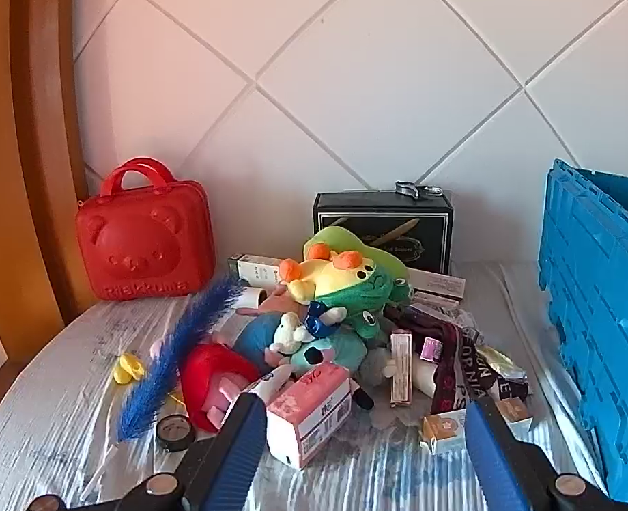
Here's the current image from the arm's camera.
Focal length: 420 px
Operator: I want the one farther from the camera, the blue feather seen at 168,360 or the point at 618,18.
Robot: The point at 618,18
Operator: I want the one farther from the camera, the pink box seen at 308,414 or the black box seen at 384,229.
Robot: The black box
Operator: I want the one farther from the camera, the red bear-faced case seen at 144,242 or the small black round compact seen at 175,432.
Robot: The red bear-faced case
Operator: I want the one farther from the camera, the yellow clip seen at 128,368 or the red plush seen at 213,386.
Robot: The yellow clip
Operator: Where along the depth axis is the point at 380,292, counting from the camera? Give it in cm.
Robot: 59.7 centimetres
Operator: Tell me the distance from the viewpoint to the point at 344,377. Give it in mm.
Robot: 497 millimetres
